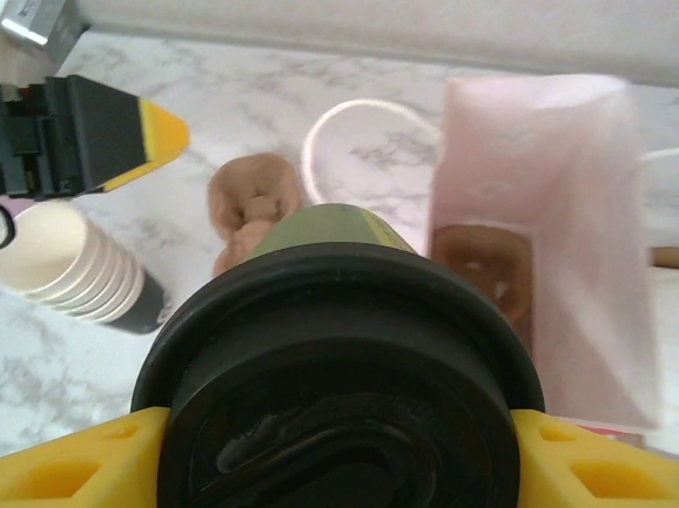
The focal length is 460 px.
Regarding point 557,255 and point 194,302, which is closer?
point 194,302

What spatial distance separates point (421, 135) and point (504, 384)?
0.557 metres

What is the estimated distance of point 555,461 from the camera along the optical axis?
71mm

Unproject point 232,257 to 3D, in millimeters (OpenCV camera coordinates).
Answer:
(-119, 4, 509)

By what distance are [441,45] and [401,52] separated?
5.8 cm

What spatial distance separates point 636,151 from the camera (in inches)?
10.81

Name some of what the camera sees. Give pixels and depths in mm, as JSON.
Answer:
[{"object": "brown cardboard carrier", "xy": [483, 266], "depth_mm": 519}, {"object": "takeout coffee", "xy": [336, 410], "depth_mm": 79}]

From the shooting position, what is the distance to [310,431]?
0.079 m

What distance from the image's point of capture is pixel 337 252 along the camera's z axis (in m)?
0.086

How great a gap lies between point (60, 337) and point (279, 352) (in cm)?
61.2

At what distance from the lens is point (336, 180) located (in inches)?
23.89

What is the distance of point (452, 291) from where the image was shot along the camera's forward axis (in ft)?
0.284

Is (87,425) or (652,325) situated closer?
(652,325)

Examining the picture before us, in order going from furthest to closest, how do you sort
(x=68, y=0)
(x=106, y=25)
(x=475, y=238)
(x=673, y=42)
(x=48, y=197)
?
(x=106, y=25) → (x=673, y=42) → (x=475, y=238) → (x=68, y=0) → (x=48, y=197)

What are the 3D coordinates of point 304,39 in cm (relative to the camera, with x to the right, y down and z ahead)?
(-5.4, -33.6, 72.2)

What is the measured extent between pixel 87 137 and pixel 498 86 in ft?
0.822

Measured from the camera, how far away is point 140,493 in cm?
7.5

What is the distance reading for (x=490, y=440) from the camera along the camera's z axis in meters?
0.079
